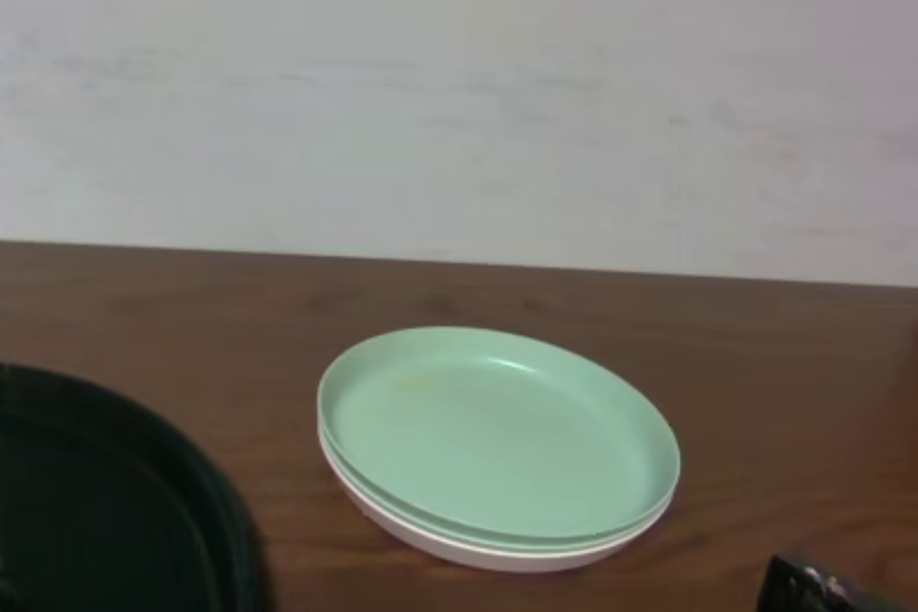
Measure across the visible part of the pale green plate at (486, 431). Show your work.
Physical size ≈ 18.2 cm
Opposite edges: (319, 399), (675, 478)
Size in the image = sqrt((675 - 319)^2 + (478 - 399)^2) = 365 px
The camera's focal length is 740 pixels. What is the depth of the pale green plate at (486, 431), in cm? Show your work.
Distance from the camera = focal length * physical size / size in the image = 740 * 18.2 / 365 = 36.9 cm
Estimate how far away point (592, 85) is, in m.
0.552
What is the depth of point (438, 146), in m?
0.569
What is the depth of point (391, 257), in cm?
61.7
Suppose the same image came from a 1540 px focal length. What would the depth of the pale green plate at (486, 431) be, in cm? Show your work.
Distance from the camera = focal length * physical size / size in the image = 1540 * 18.2 / 365 = 76.8 cm
